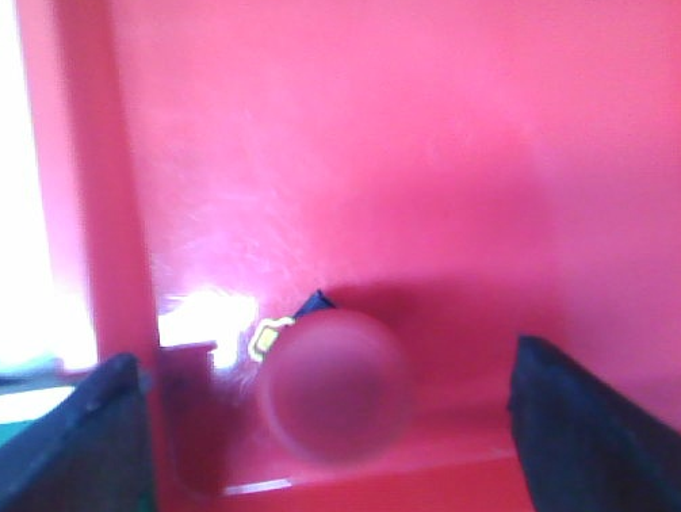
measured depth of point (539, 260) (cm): 23.7
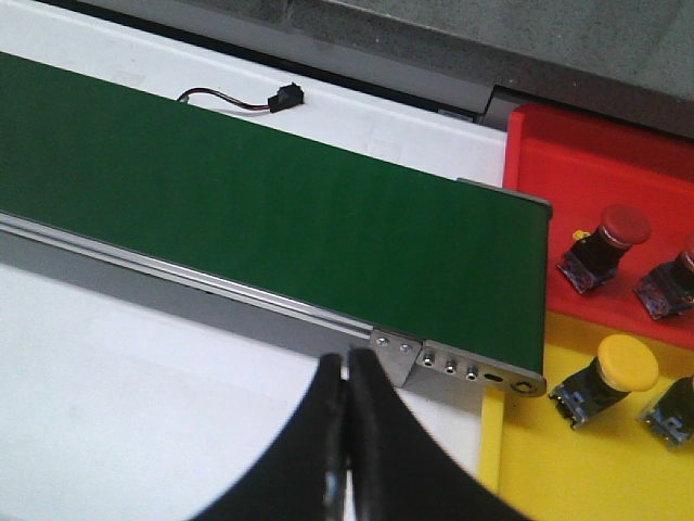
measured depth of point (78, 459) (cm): 33.7
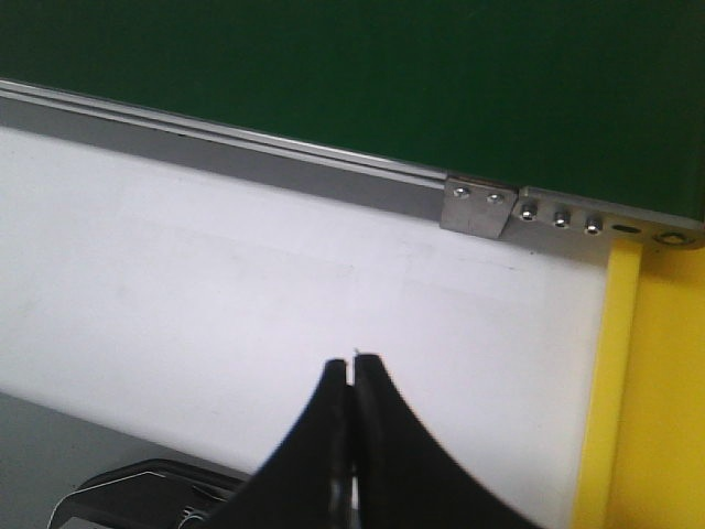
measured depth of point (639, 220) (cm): 23.5
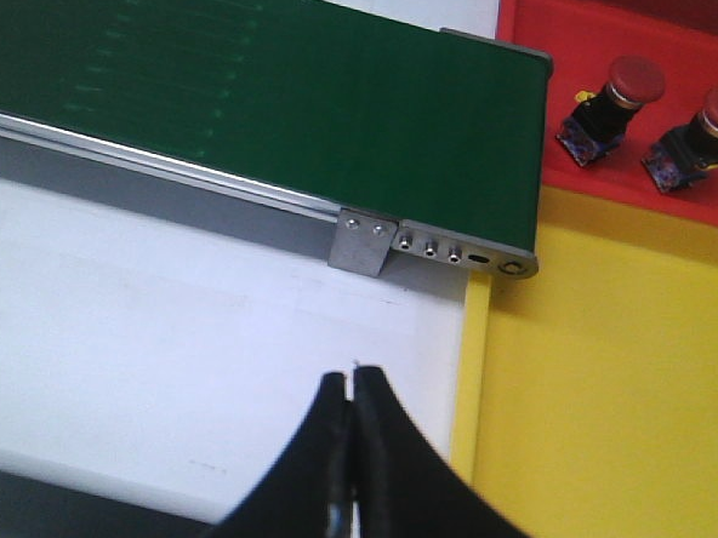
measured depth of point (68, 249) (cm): 36.2
